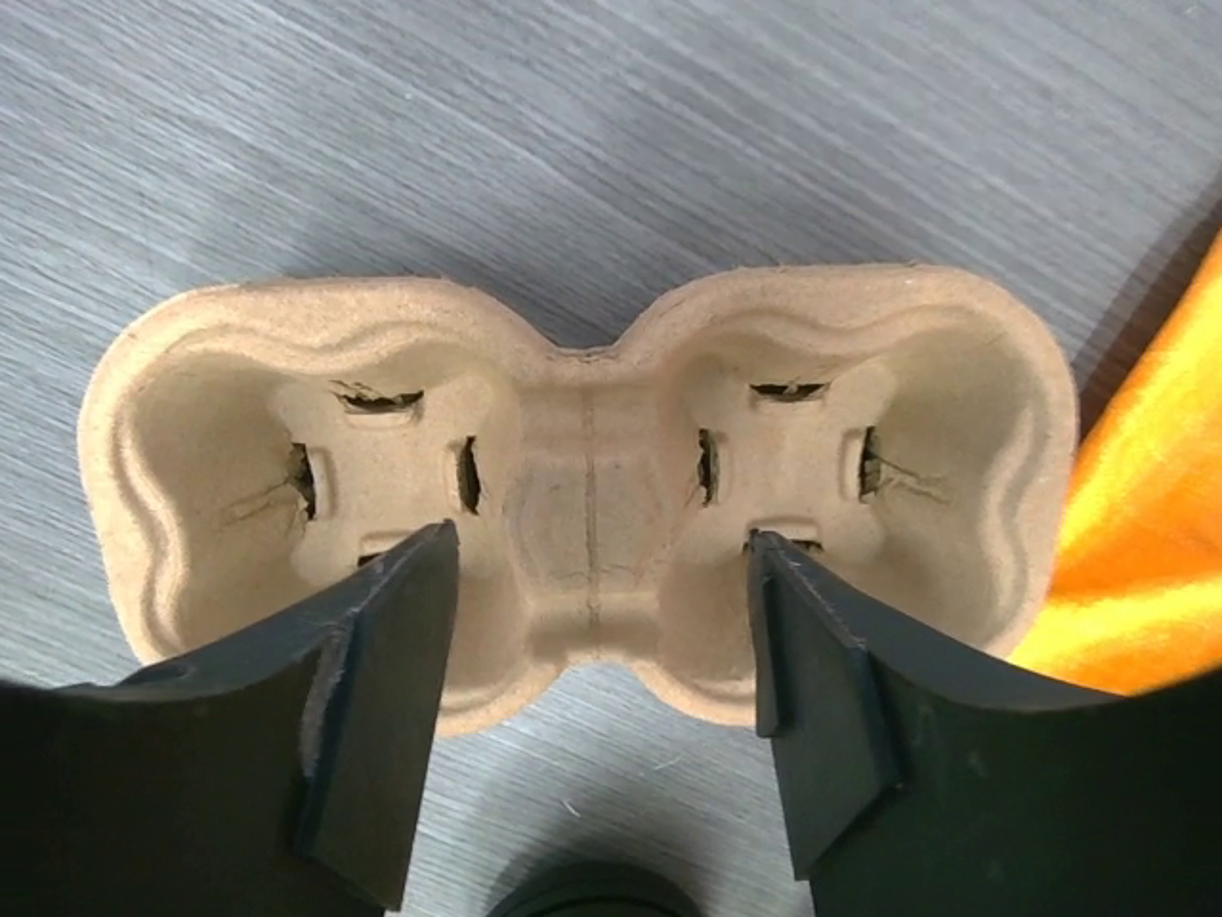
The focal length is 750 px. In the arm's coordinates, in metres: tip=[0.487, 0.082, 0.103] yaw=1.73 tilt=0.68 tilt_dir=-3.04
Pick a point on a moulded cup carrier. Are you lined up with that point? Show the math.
Moulded cup carrier: pixel (583, 459)
Going straight down, the gripper lands at: (598, 529)
Error right in the picture ~ -0.003 m
Error up in the picture ~ 0.016 m
Picture right, in the arm's axes = (cos(yaw), sin(yaw)) = (cos(1.73), sin(1.73)) = (-0.159, 0.987)
Picture up, in the arm's axes = (-sin(yaw), cos(yaw)) = (-0.987, -0.159)
Move = error right * picture right + error up * picture up = -0.003 * (-0.159, 0.987) + 0.016 * (-0.987, -0.159) = (-0.015, -0.006) m
Target = tip + move = (0.487, 0.082) + (-0.015, -0.006) = (0.472, 0.076) m
Distance to move = sqrt((-0.015)**2 + (-0.006)**2) = 0.016 m
Lined up (within 0.02 m)? 0.016 < 0.02, so yes
